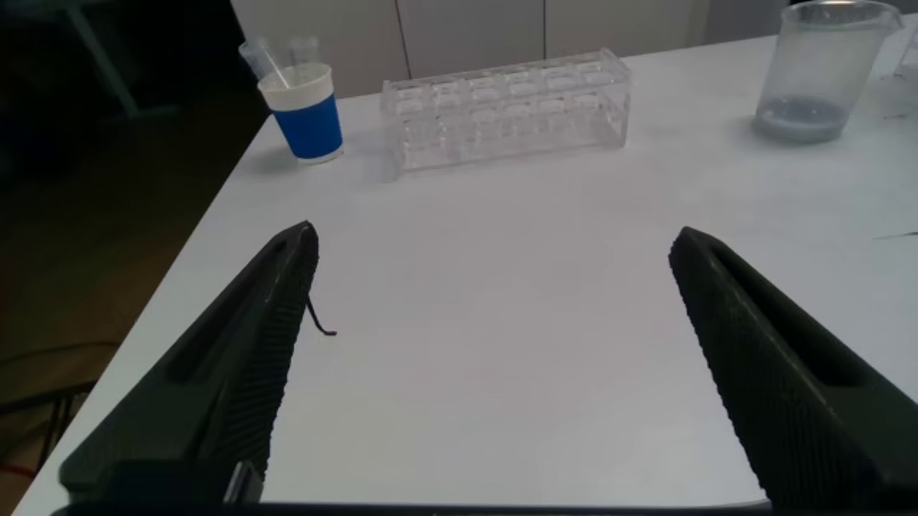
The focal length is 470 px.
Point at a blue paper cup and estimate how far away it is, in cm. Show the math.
Pixel: (301, 102)
Edge pixels: (293, 68), (308, 163)
Apparent size = √((308 − 293)² + (163 − 68)²) = 96 px
Real size ≈ 10.1 cm
Depth = focal length × real size / apparent size = 470 × 10.1 / 96 = 49.4 cm
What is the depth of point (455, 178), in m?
0.462
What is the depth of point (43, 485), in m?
0.266
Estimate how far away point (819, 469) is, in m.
0.067
